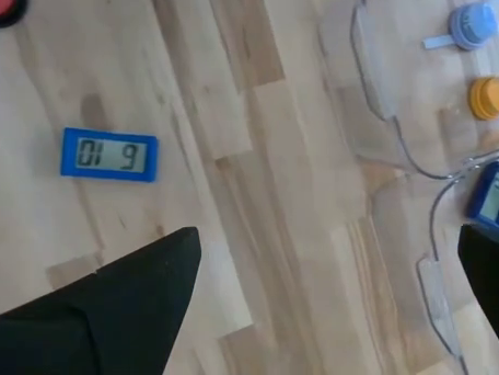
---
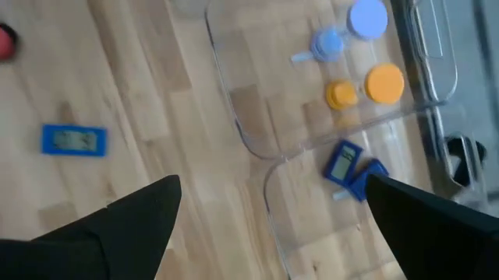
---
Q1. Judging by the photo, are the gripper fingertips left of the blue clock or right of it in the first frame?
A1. right

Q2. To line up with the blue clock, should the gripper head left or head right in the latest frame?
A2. left

